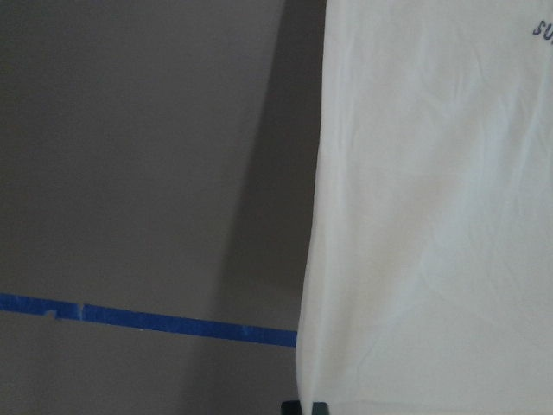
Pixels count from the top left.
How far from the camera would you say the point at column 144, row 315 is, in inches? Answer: 9.5 in
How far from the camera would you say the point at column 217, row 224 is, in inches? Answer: 9.5 in
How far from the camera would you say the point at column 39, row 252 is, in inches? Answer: 9.2 in
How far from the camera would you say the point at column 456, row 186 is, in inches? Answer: 9.7 in
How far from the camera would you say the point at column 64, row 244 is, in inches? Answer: 9.2 in
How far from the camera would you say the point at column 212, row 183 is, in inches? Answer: 9.4 in
